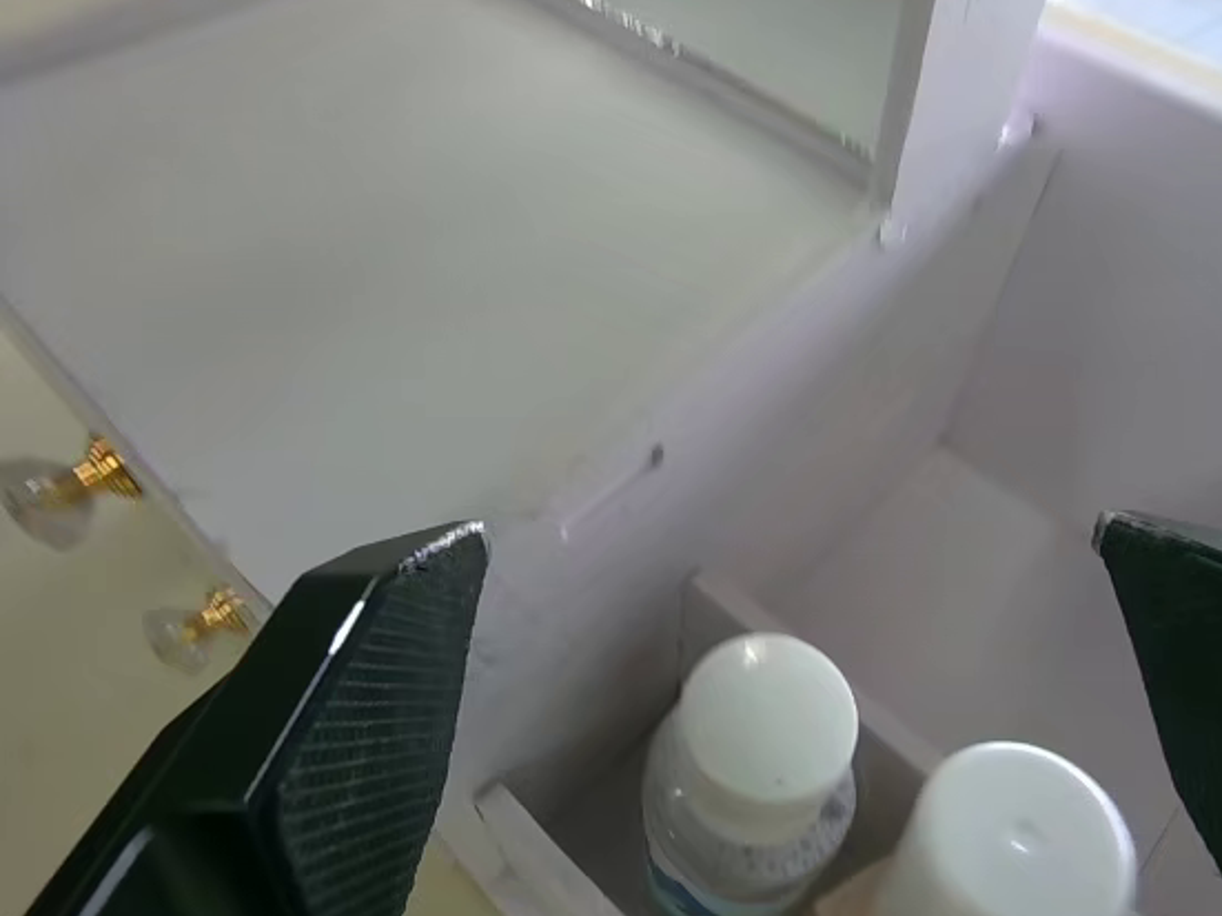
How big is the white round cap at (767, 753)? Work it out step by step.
Actual size ≈ 3.1 cm
Edge pixels: (767, 635), (767, 843)
Apparent size = 843 - 635 = 208 px
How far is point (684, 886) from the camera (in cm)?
13.9
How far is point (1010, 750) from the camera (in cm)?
11.5
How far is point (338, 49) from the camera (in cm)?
19.6
